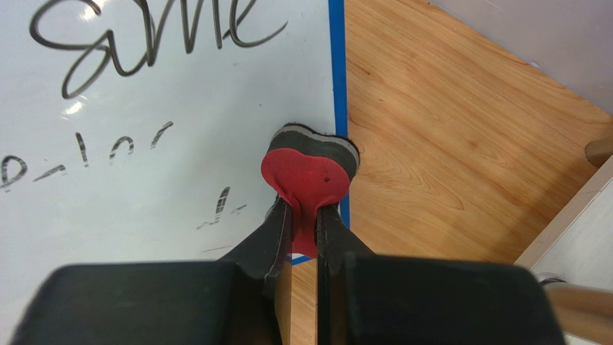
Query: I'd like the distance from the camera to the spot at (524, 188). Give it in inches. No need to be exact.
Result: 10 inches
Query: Estimate the distance from the camera to the spot at (530, 150). Give it in inches. No need to be exact.
Result: 10 inches
Query: Which one's further back, the spot at (218, 185) or the spot at (433, 204)?
Result: the spot at (433, 204)
Query: distance camera the spot at (461, 54)
Give it in inches. No need to be exact.
Result: 11 inches
Query: Camera-to-spot at (581, 193) range, in inches? No need to be exact.
Result: 7 inches
Query: Between the spot at (218, 185) and the spot at (524, 188), what's the distance, in inches? No need to be exact.
Result: 9 inches
Query: Camera-to-spot at (594, 161) range, in inches? No need to be exact.
Result: 10 inches
